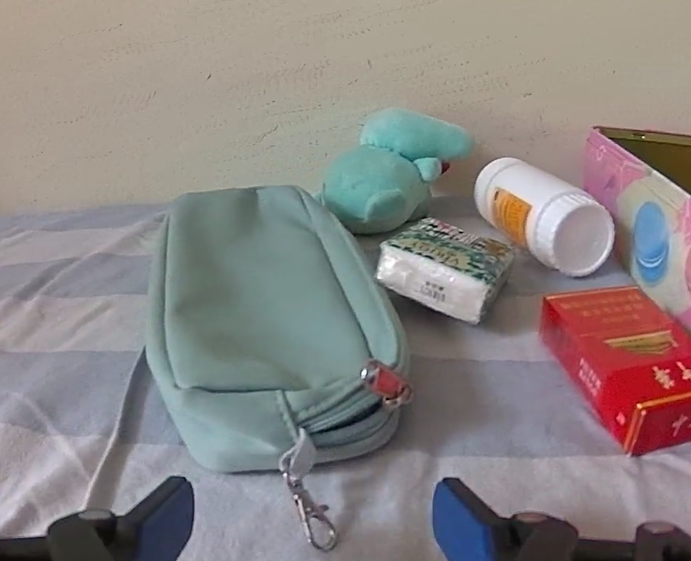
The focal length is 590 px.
**Question:** Taking pixel (404, 556) as the reference, how far behind it is the teal pouch seen at (271, 311) in depth?
**Answer:** 97 millimetres

**Question:** Taking pixel (306, 495) as the reference, how far behind it is pixel (589, 210) in depth?
**Answer:** 132 millimetres

**Question:** Taking pixel (276, 373) as the reference, how far behind it is pixel (438, 373) in depth?
**Answer:** 46 millimetres

